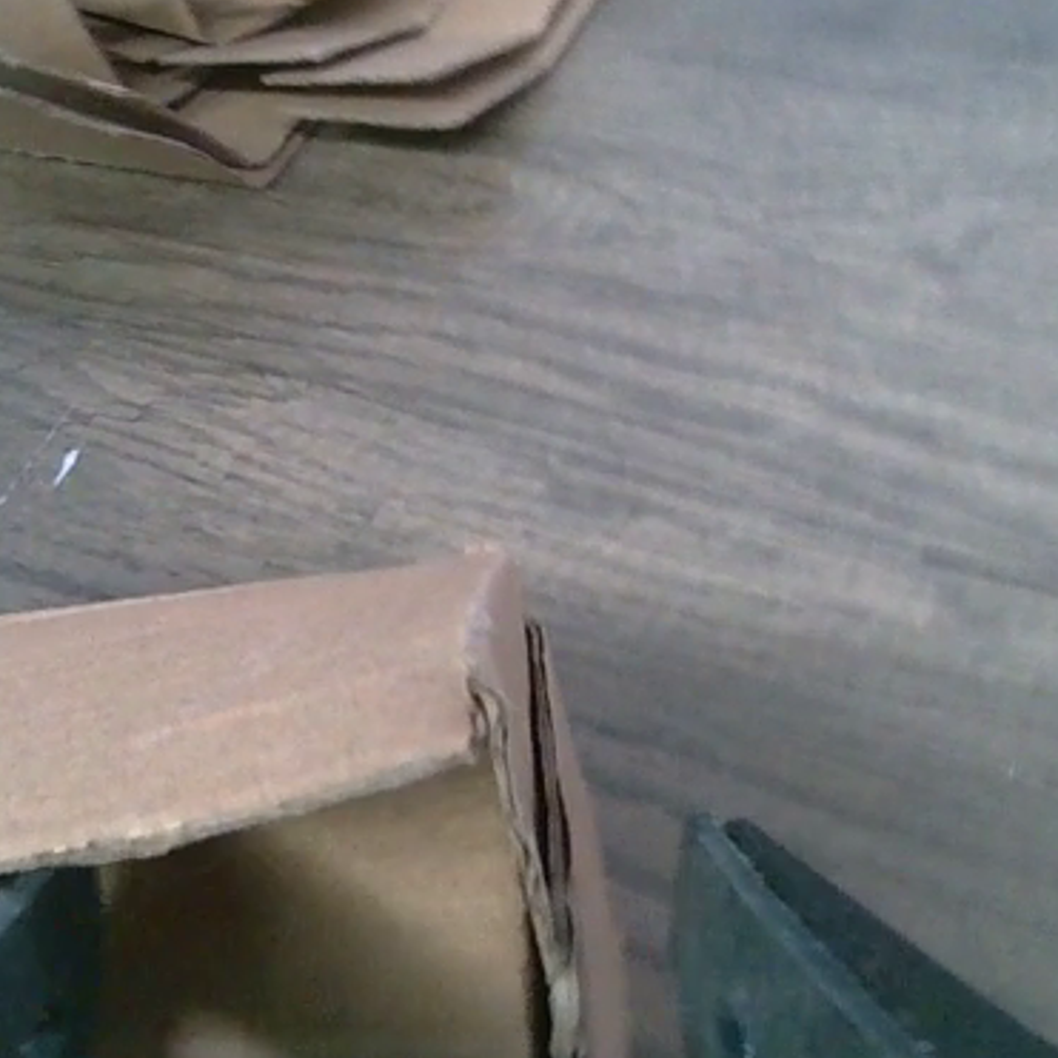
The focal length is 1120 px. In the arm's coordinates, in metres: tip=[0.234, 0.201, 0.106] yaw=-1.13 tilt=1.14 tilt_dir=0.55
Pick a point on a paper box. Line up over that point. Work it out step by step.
Paper box: at (320, 777)
Going straight down, the gripper lands at: (386, 886)
Error right in the picture: about 0.000 m
Error up in the picture: about 0.000 m
Picture right, in the arm's axes = (cos(yaw), sin(yaw)) = (cos(-1.13), sin(-1.13)) = (0.427, -0.904)
Picture up, in the arm's axes = (-sin(yaw), cos(yaw)) = (0.904, 0.427)
Move = error right * picture right + error up * picture up = 0.000 * (0.427, -0.904) + 0.000 * (0.904, 0.427) = (0.000, 0.000) m
New position = tip + move = (0.234, 0.201) + (0.000, 0.000) = (0.234, 0.201) m
Length of the move = sqrt(0.000^2 + 0.000^2) = 0.000 m
Already lined up (within 0.02 m)? 0.000 < 0.02, so yes
